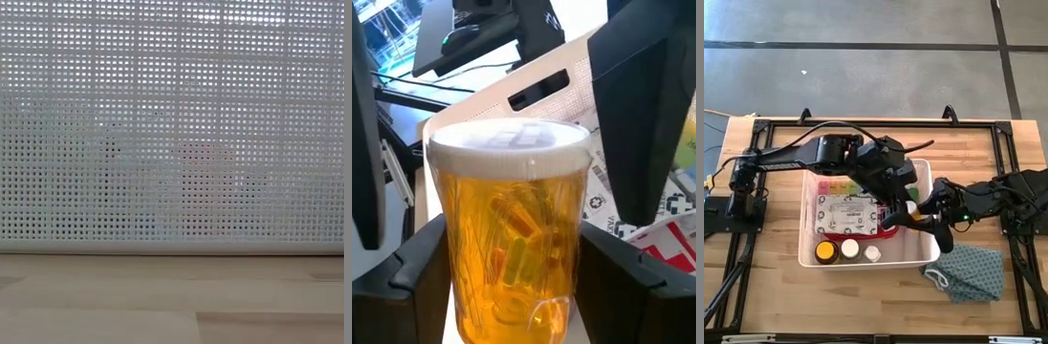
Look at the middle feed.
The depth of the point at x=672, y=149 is 9.2 centimeters.
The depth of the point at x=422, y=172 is 67.6 centimeters.
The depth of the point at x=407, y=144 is 66.9 centimeters.
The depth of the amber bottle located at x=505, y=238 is 7.7 centimeters.
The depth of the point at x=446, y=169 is 7.2 centimeters.
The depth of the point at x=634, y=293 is 6.6 centimeters.
